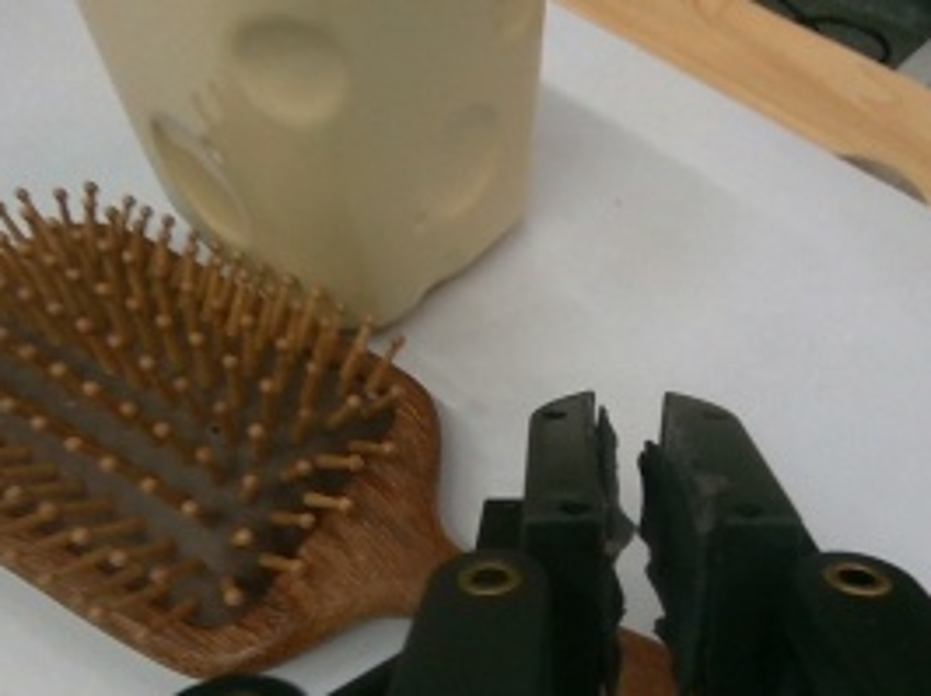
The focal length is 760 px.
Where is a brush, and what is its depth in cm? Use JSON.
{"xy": [127, 407], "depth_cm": 15.3}
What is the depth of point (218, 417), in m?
0.15
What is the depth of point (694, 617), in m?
0.08
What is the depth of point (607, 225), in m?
0.24
